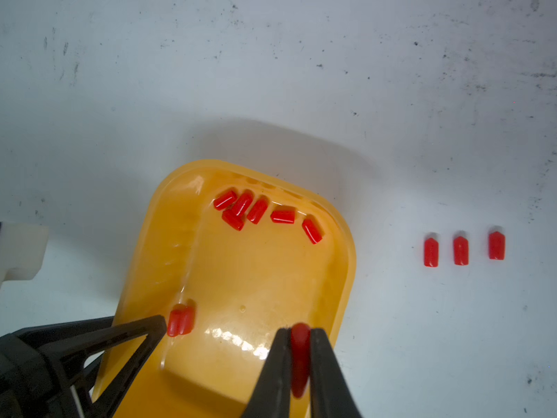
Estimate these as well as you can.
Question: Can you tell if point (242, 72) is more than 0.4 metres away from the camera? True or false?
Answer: False.

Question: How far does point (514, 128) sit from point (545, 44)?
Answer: 0.080 metres.

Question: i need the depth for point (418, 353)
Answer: 0.216 metres.

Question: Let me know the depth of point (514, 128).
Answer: 0.206 metres.

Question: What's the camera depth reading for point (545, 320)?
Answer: 0.201 metres.

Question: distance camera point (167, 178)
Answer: 0.192 metres.

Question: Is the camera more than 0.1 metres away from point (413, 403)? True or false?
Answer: True.

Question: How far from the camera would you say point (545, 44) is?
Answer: 0.203 metres.

